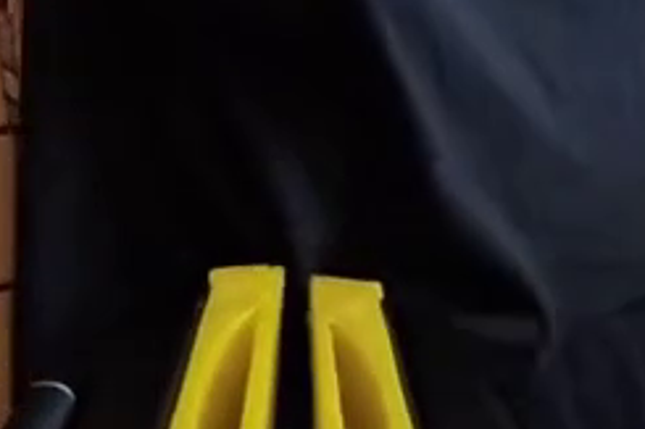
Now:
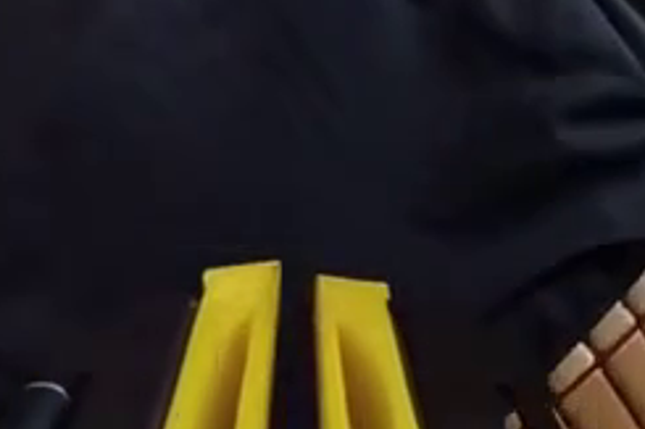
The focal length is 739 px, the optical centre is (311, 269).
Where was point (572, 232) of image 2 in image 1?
out of view
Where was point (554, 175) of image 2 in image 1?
out of view
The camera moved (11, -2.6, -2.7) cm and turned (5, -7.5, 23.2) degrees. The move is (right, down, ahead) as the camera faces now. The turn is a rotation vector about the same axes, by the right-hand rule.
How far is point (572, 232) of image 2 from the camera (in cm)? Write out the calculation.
Same point in image 1: out of view, so can't triangulate
Depth by eye: about 23.0 cm
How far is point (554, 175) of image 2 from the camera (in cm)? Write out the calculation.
Same point in image 1: out of view, so can't triangulate
Depth by eye: about 23.5 cm
